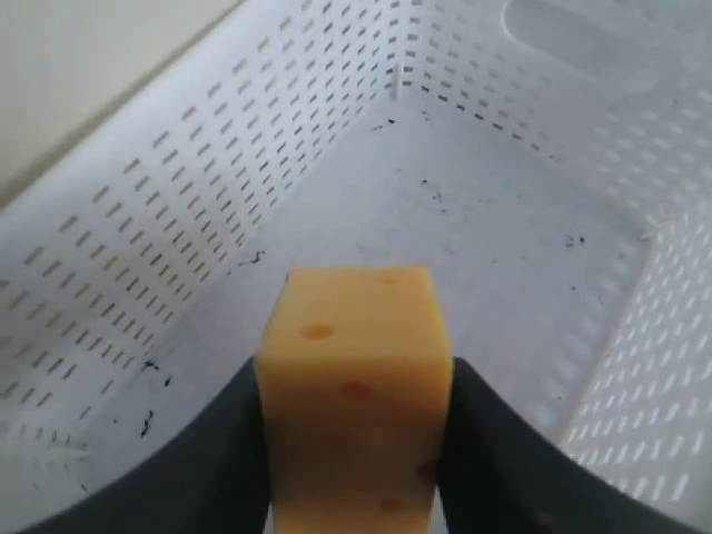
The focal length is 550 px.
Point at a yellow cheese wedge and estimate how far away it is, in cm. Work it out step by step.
Pixel: (354, 361)
Edges: (261, 400), (448, 400)
Size in pixels = 448 - 261 = 187 px
True size ≈ 3.3 cm
Depth = focal length * true size / size in pixels = 550 * 3.3 / 187 = 9.7 cm
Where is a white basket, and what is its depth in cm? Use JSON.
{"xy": [515, 147], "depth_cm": 22.3}
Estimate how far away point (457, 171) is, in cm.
22.0
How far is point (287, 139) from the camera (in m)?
0.193
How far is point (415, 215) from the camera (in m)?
0.211
